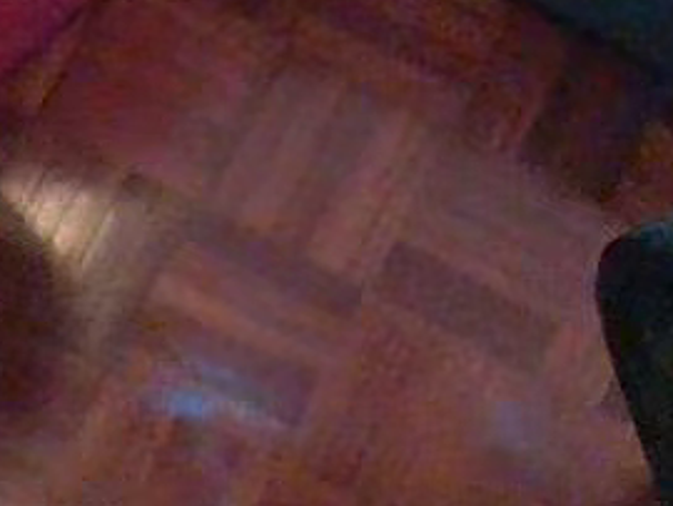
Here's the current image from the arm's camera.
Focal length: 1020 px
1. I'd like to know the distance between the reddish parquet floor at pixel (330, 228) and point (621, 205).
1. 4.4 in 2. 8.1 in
2
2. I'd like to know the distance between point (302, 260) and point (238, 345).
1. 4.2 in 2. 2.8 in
2
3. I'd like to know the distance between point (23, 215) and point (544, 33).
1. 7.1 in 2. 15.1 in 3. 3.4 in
2
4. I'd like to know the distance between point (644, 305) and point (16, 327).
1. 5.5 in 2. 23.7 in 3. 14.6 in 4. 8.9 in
2
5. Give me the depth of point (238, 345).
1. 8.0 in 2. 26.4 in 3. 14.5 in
2
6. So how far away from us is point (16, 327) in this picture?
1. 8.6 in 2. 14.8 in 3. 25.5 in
3
